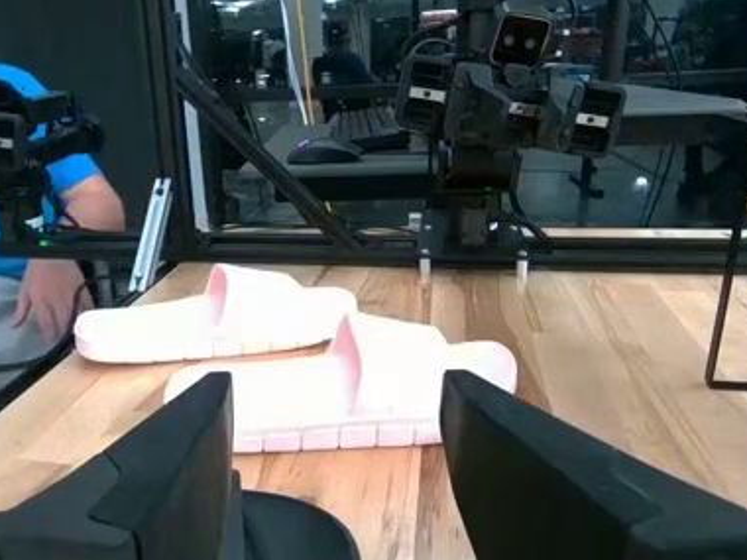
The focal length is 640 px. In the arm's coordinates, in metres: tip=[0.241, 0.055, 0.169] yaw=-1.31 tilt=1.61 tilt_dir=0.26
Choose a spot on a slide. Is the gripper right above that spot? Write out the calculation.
Slide: pixel (348, 397)
Going straight down, the gripper lands: below the image
Offset right in the image ≈ 0.023 m
Offset up in the image ≈ 0.276 m
Image right, in the arm's axes = (cos(yaw), sin(yaw)) = (cos(-1.31), sin(-1.31)) = (0.258, -0.966)
Image up, in the arm's axes = (-sin(yaw), cos(yaw)) = (0.966, 0.258)
Move = offset right × image right + offset up × image up = 0.023 × (0.258, -0.966) + 0.276 × (0.966, 0.258) = (0.273, 0.049) m
New position = tip + move = (0.241, 0.055) + (0.273, 0.049) = (0.514, 0.104) m
Length of the move = √(0.273² + 0.049²) = 0.277 m
Lined up (within 0.02 m)? 0.277 ≥ 0.02, so no
